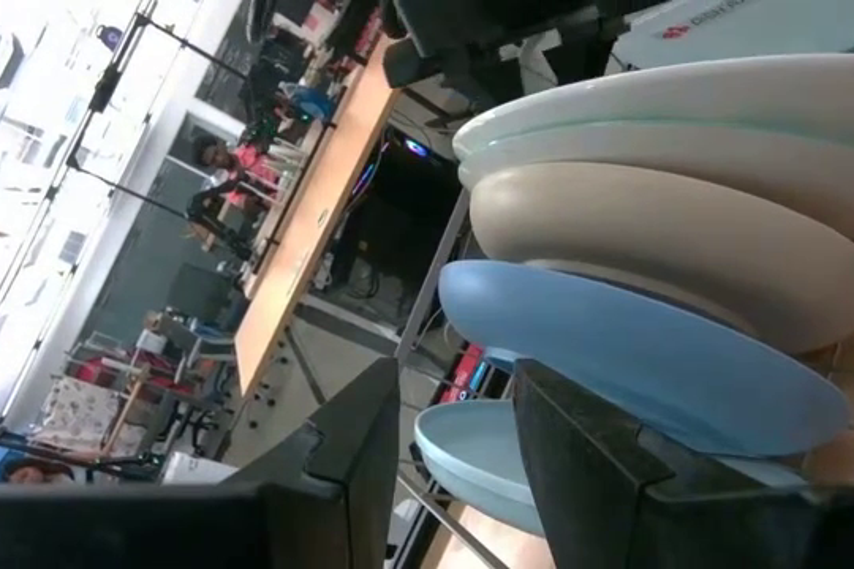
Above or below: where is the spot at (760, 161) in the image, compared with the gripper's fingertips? above
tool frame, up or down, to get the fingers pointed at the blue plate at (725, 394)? down
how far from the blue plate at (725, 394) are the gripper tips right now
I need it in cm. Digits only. 12.9
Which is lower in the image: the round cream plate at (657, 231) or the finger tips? the finger tips
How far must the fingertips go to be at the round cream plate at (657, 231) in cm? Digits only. 13.0
